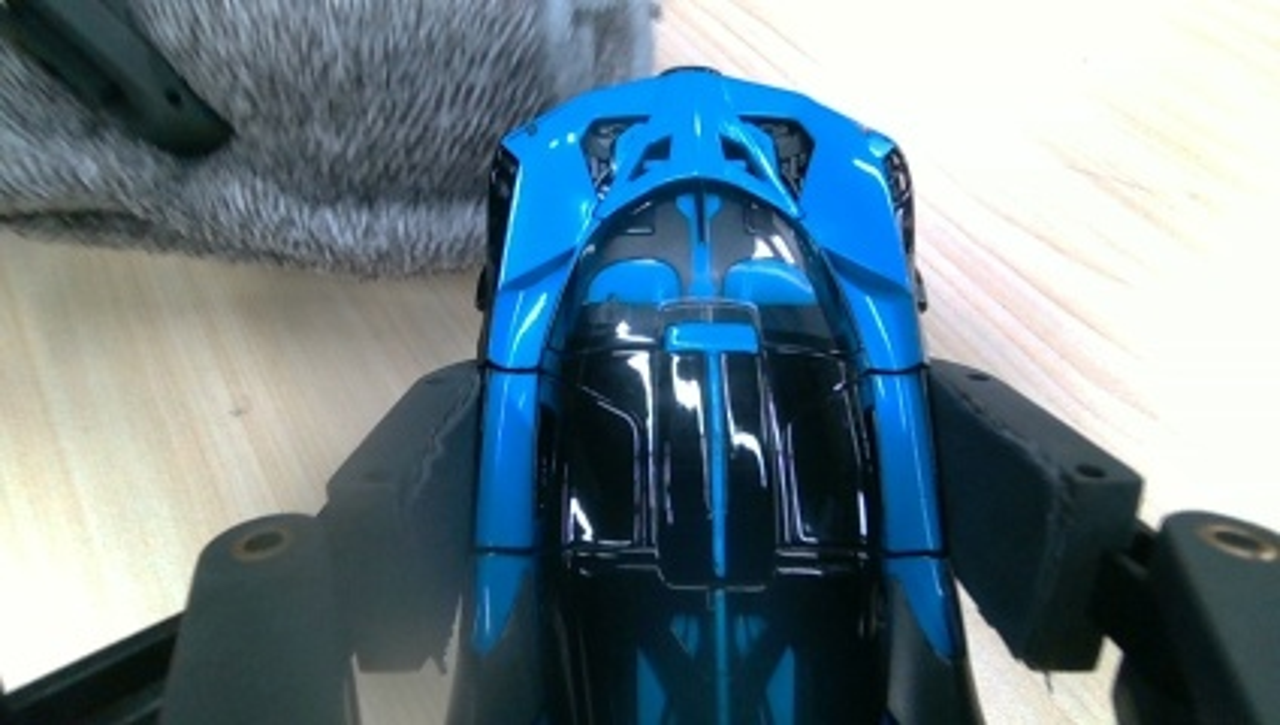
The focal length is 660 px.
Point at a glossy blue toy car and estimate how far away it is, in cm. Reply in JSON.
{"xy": [713, 584], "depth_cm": 7.3}
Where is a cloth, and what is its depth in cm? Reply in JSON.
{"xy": [369, 92], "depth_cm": 13.8}
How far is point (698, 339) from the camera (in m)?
0.08
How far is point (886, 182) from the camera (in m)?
0.09
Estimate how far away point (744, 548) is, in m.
0.07
